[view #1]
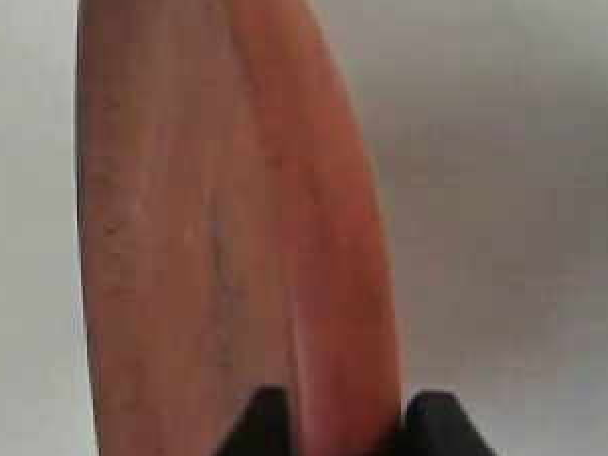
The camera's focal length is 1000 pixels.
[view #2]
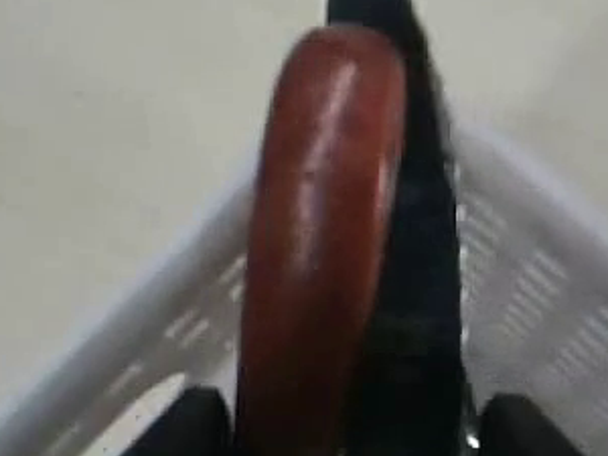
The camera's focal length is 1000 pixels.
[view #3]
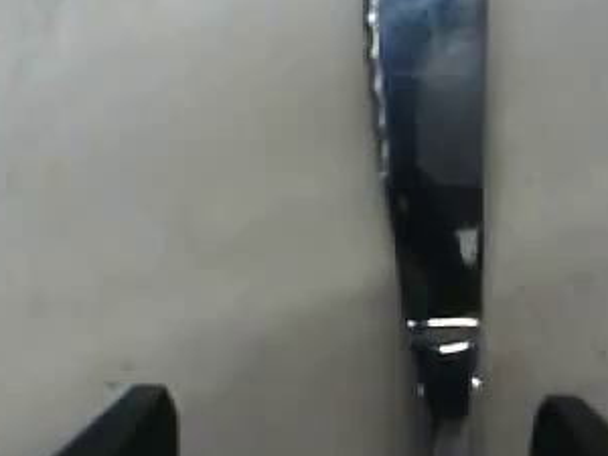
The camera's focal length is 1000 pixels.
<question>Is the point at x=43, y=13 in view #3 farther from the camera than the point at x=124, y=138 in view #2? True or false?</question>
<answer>false</answer>
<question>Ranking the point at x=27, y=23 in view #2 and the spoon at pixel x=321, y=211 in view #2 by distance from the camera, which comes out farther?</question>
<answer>point at x=27, y=23 in view #2</answer>
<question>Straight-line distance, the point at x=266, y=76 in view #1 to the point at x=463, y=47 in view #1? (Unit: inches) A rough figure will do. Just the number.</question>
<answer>4</answer>
